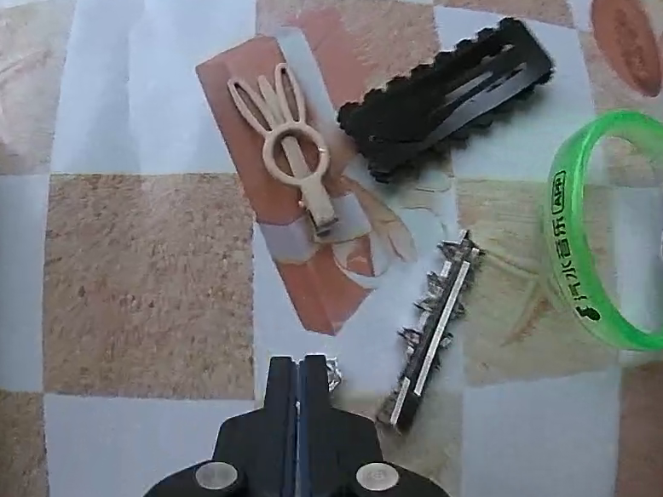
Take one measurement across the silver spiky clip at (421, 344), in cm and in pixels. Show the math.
Physical span ~ 6.2 cm
Edges: (386, 424), (470, 238)
Span in the image = sqrt((470 - 386)**2 + (424 - 238)**2) = 204 px
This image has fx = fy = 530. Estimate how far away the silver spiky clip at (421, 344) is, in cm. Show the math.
Depth = focal length * physical span / span in the image = 530 * 6.2 / 204 = 16.1 cm
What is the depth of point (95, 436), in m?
0.14
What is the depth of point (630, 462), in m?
0.15
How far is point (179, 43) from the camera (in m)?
0.16
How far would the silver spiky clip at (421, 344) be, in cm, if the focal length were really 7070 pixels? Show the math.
Depth = focal length * physical span / span in the image = 7070 * 6.2 / 204 = 214.9 cm
